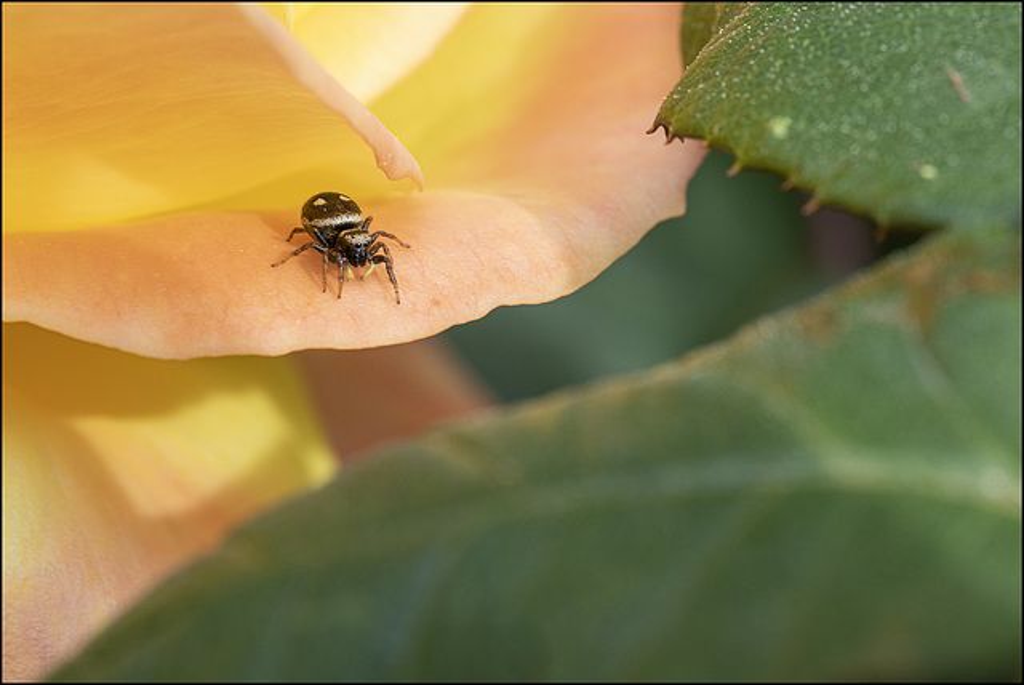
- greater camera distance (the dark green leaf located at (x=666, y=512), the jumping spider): The jumping spider.
